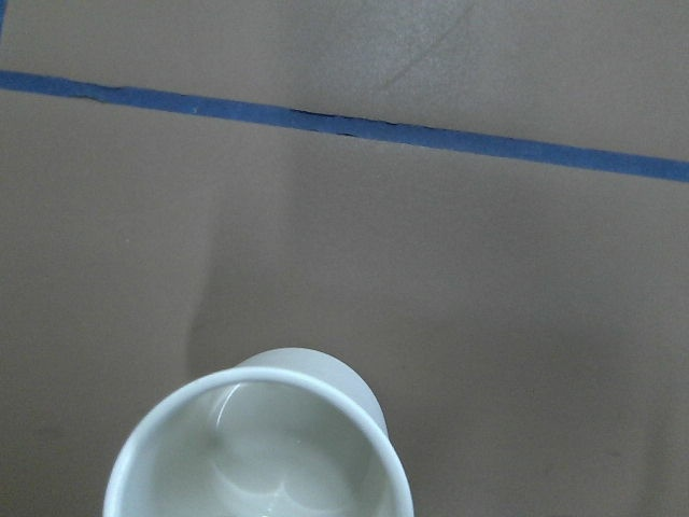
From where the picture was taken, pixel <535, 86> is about 9.7 inches away.
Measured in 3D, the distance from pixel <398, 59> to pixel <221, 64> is 3.5 inches.
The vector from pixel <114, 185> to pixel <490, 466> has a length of 9.0 inches.
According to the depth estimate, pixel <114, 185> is 9.8 inches from the camera.
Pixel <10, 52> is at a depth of 10.1 inches.
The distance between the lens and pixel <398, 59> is 9.8 inches.
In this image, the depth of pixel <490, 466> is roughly 9.3 inches.
